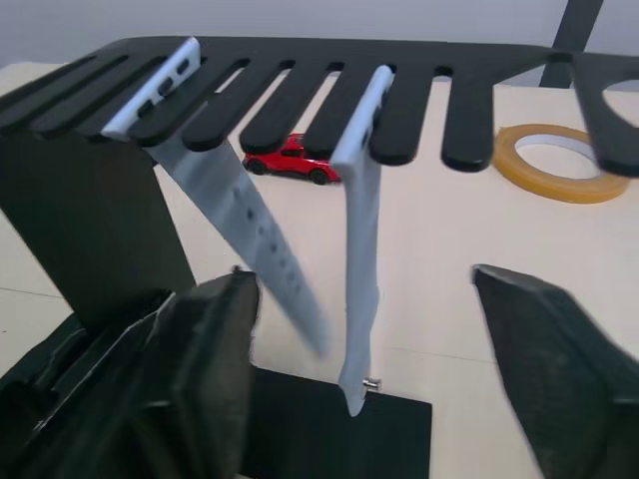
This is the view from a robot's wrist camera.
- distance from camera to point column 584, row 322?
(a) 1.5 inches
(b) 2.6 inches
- (b) 2.6 inches
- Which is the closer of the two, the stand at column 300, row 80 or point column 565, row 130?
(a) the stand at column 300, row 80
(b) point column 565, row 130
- (a) the stand at column 300, row 80
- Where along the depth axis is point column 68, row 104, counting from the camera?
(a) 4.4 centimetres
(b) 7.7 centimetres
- (b) 7.7 centimetres
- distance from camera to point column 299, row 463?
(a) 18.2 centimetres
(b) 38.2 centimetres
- (a) 18.2 centimetres
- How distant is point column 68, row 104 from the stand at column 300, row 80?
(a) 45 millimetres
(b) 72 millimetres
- (a) 45 millimetres
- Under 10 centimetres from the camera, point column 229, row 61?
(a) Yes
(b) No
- (a) Yes
